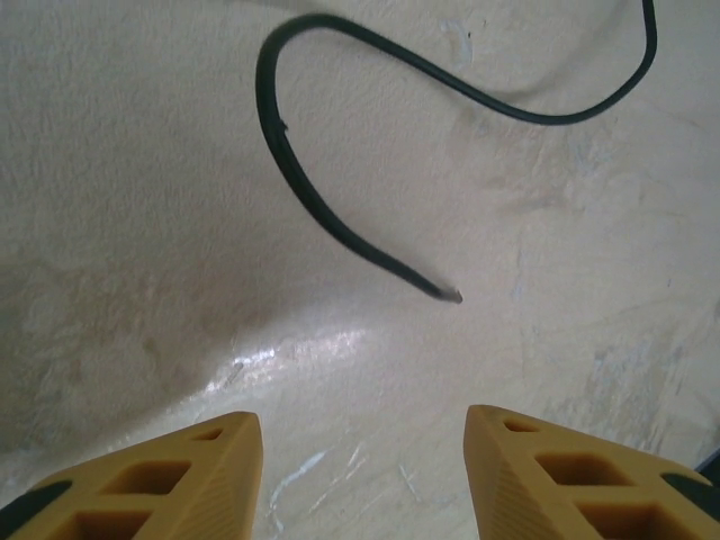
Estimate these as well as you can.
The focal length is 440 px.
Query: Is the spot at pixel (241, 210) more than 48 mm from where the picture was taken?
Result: Yes.
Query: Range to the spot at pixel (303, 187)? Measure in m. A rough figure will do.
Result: 0.11 m.
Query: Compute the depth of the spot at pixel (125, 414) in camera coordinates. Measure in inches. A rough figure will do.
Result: 4 in.
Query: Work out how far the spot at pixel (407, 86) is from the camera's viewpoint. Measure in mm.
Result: 122 mm.
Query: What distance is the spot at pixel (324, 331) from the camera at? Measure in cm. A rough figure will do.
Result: 12 cm.
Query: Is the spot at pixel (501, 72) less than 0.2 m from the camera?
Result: Yes.
